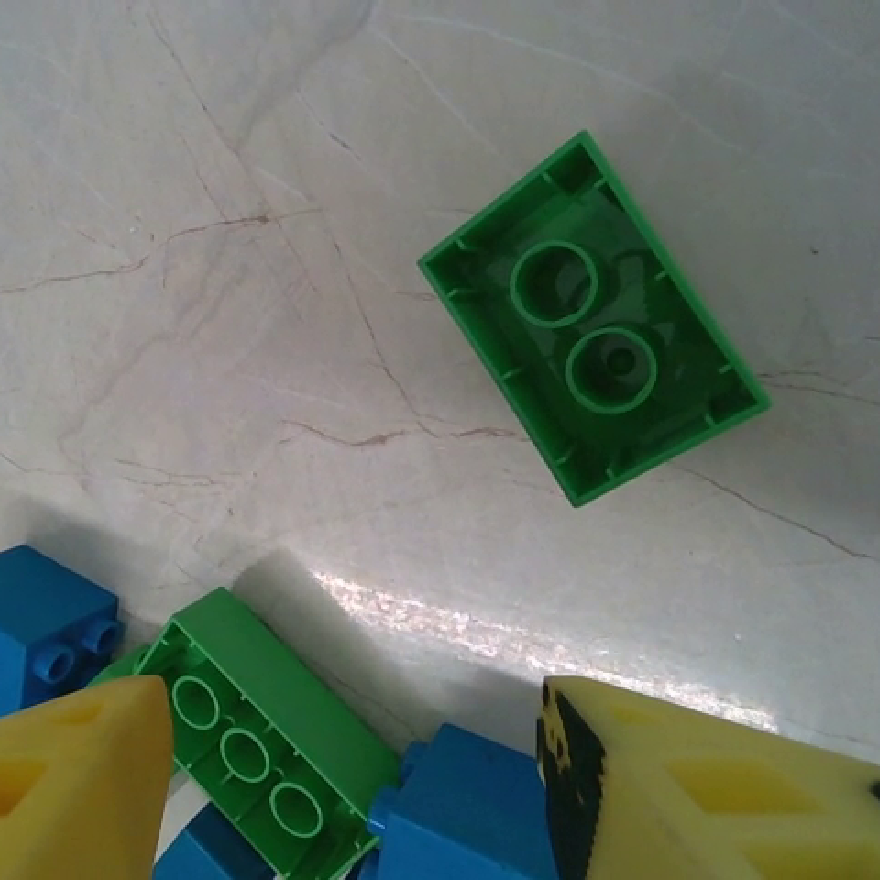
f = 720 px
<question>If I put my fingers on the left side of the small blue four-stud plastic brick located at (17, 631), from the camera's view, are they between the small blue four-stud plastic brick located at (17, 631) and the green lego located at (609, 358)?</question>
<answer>No</answer>
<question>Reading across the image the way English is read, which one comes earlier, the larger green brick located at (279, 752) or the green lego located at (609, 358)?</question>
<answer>The larger green brick</answer>
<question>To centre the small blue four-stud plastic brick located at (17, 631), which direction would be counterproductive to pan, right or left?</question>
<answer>Right</answer>
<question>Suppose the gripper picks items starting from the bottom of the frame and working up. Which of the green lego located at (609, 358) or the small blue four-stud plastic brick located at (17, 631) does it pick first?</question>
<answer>The small blue four-stud plastic brick</answer>
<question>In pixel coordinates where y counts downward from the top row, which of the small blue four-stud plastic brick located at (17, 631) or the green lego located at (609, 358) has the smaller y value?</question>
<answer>The green lego</answer>
